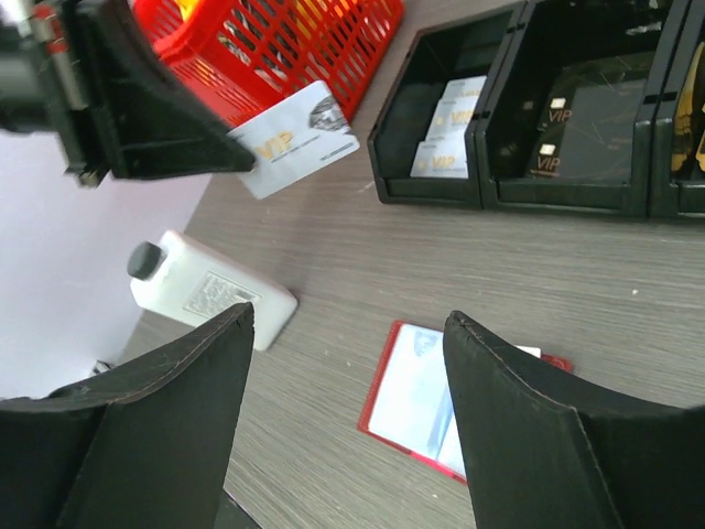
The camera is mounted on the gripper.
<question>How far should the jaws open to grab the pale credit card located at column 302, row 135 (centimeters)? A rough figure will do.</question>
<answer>7 cm</answer>
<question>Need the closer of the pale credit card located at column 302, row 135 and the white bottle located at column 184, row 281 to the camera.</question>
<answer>The pale credit card</answer>
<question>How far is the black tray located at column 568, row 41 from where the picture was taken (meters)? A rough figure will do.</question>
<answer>0.37 m</answer>
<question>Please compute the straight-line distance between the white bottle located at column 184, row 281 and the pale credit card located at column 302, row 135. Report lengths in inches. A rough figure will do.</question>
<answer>8 in</answer>
